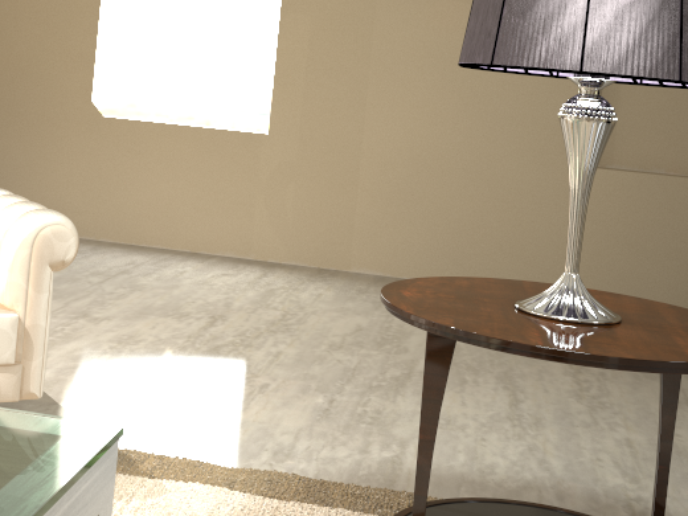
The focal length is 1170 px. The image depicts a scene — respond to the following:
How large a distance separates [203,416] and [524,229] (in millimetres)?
2771

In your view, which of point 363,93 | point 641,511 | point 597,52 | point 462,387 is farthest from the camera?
point 363,93

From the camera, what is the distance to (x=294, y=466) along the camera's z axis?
9.09ft

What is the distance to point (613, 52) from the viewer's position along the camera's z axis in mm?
1901

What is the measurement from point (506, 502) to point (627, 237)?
10.3 ft

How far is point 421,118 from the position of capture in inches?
216

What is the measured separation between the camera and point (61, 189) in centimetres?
570

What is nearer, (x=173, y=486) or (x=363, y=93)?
(x=173, y=486)

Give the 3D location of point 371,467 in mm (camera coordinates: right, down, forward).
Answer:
(59, 482, 2830)

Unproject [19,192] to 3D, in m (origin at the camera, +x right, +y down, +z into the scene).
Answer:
(-1.61, -0.32, 5.73)

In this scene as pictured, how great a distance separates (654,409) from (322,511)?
1.55m

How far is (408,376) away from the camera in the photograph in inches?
147

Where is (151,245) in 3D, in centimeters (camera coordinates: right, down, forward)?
(-94, -6, 570)

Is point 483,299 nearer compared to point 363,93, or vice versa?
point 483,299

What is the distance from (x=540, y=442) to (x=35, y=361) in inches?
54.7

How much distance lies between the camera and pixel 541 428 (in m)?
3.34

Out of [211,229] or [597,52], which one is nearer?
[597,52]

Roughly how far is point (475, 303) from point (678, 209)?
349 cm

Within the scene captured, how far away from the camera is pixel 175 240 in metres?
5.68

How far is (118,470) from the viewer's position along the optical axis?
101 inches

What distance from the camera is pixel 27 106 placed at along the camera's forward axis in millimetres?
5663

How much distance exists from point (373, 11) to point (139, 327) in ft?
7.17

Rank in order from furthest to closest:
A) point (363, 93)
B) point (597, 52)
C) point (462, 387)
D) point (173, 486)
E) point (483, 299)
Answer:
point (363, 93) > point (462, 387) > point (173, 486) > point (483, 299) > point (597, 52)
